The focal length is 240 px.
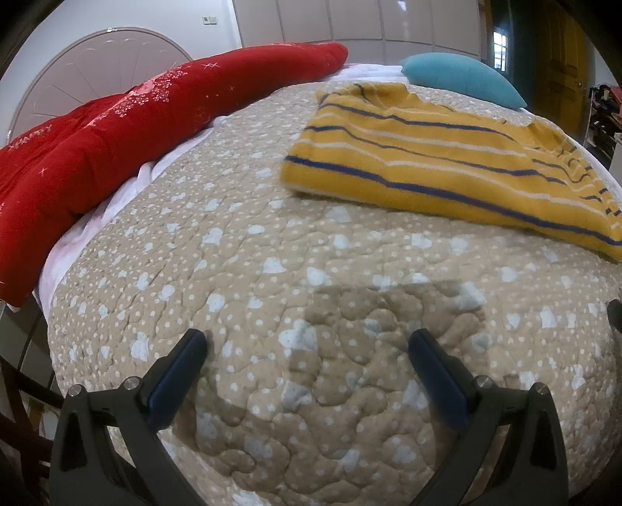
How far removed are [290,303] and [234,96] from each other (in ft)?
1.648

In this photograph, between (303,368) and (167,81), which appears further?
(167,81)

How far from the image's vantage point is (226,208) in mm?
193

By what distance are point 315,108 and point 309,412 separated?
1.448 feet

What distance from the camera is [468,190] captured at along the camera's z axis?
0.439ft

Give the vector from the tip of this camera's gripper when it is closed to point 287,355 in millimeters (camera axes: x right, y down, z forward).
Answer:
(-9, 8, -28)

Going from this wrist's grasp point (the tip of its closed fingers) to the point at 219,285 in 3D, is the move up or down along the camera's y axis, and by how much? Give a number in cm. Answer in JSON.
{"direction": "up", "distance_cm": 2.1}

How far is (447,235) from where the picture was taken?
0.140 metres

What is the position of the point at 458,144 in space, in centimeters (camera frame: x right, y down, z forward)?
(12.3, -9.6, 15.2)

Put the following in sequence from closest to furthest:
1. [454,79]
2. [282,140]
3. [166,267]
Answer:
[166,267]
[282,140]
[454,79]

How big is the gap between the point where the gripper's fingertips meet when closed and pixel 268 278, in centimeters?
3.4

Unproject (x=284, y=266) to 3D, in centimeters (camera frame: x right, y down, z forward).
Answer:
(-1.4, 0.3, 14.0)

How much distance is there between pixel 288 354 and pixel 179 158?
338 millimetres

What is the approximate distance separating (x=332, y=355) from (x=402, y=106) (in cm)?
31.7

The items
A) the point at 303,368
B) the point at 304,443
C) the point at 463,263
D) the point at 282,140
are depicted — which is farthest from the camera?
the point at 282,140

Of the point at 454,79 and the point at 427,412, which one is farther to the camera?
the point at 454,79

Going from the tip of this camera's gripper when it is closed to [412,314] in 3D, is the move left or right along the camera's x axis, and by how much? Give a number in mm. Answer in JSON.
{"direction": "right", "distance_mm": 52}

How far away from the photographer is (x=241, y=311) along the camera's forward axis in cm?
12.0

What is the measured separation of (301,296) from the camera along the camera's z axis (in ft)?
0.409

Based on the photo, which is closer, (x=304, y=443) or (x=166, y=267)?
(x=304, y=443)

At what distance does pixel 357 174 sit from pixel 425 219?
2.28 inches

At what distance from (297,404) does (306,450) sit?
21 millimetres

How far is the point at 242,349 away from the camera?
106mm

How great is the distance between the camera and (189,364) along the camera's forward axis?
0.085 metres

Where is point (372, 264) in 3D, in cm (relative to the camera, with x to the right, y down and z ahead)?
(3.7, 0.2, 13.5)

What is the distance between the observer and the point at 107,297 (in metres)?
0.130

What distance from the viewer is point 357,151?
161 millimetres
